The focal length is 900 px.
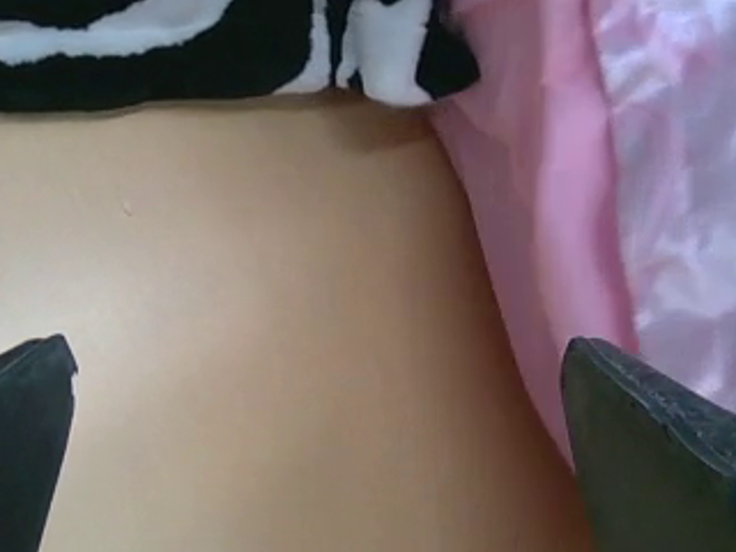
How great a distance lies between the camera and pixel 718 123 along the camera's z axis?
40.8cm

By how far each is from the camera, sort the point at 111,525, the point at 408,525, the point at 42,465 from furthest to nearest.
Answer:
the point at 408,525
the point at 111,525
the point at 42,465

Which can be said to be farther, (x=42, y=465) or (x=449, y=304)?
(x=449, y=304)

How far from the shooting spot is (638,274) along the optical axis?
42.8cm

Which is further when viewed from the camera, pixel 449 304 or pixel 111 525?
pixel 449 304

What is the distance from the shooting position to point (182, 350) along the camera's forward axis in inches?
16.20

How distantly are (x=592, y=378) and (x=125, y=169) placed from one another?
1.079 ft

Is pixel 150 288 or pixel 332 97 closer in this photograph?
pixel 150 288

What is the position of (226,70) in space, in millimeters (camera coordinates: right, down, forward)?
(-72, -105, 455)

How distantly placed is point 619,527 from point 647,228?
32.3 cm

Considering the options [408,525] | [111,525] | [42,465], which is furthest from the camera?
[408,525]

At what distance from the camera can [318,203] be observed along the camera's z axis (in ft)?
1.604

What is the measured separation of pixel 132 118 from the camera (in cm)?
43.2

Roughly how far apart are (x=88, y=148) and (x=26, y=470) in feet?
1.009

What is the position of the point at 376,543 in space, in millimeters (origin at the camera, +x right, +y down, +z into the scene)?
(4, 132, 446)

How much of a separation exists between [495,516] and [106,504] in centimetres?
22.4

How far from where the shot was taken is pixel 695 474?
0.094 m

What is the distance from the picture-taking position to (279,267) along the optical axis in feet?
1.509

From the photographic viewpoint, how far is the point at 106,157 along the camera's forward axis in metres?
0.417

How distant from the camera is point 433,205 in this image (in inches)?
21.48

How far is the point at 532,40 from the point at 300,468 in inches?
9.18

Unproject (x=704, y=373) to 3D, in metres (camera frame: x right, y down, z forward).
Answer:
(0.157, 0.045, 0.423)

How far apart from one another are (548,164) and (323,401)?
0.527 ft
